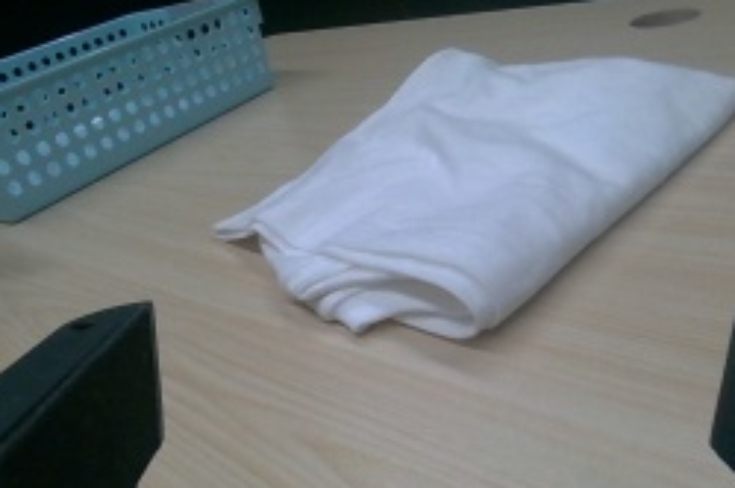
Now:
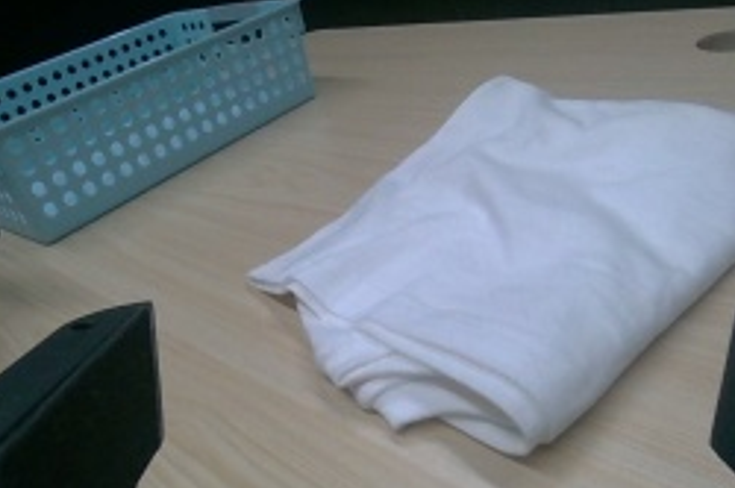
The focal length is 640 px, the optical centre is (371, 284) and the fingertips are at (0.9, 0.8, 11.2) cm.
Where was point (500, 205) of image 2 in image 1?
[449, 147]
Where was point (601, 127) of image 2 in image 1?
[541, 81]
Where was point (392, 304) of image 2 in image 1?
[350, 230]
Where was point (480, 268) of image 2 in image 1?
[431, 197]
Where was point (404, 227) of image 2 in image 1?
[361, 172]
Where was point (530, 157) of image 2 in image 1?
[476, 109]
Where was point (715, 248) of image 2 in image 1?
[642, 166]
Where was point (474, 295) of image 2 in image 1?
[426, 216]
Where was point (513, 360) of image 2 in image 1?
[461, 253]
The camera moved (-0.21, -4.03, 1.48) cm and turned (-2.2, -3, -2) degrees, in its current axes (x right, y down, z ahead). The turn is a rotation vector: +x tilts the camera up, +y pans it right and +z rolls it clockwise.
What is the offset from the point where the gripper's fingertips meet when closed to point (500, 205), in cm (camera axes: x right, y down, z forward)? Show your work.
Same point in image 1: (449, 147)
Lens distortion: small
Without the rotation = (449, 147) rotated by (2.2, 3, 2) degrees = (489, 123)
Disparity in y = 123 - 205 = -82 px
Pixels from centre = 123 - 284 = -161 px
Depth = (focal length × move down - pixels from centre × move ahead) / disparity = (640 × (-4.03) - (-161) × 1.48) / (-82) = (-2579.2 - (-238.28)) / (-82) = -2340.92 / (-82) = 28.5 cm
Right of the camera = (x - centre x) × depth / focal length = (500 - 371) × 28.5 / 640 = 5.7 cm
Down from the camera = (y - centre y) × depth / focal length = (205 - 284) × 28.5 / 640 = -3.5 cm
Offset = (right, down, depth) - fingertips = (5.7, -3.5, 28.5) - (0.9, 0.8, 11.2) = (4.8, -4.3, 17.3) cm
Would closing now pinch that exact spot? no
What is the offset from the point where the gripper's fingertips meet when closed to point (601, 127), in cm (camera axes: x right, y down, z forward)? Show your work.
Same point in image 1: (541, 81)
Lens distortion: small
Without the rotation = (541, 81) rotated by (2.2, 3, 2) degrees = (588, 57)
Disparity in y = 57 - 127 = -70 px
Pixels from centre = 57 - 284 = -227 px
Depth = (focal length × move down - pixels from centre × move ahead) / disparity = (640 × (-4.03) - (-227) × 1.48) / (-70) = (-2579.2 - (-335.96)) / (-70) = -2243.24 / (-70) = 32.0 cm
Right of the camera = (x - centre x) × depth / focal length = (601 - 371) × 32.0 / 640 = 11.5 cm
Down from the camera = (y - centre y) × depth / focal length = (127 - 284) × 32.0 / 640 = -7.8 cm
Offset = (right, down, depth) - fingertips = (11.5, -7.8, 32.0) - (0.9, 0.8, 11.2) = (10.6, -8.6, 20.8) cm
Would closing now pinch that exact spot? no
